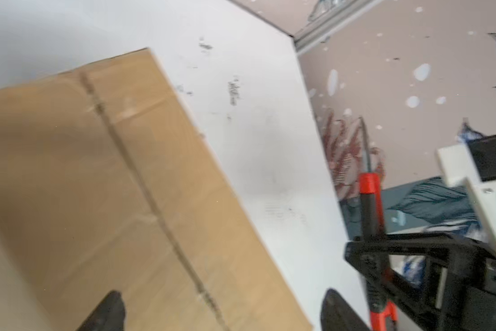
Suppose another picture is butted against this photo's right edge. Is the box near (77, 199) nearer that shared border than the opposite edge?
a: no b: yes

a

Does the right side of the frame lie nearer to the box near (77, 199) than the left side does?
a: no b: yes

a

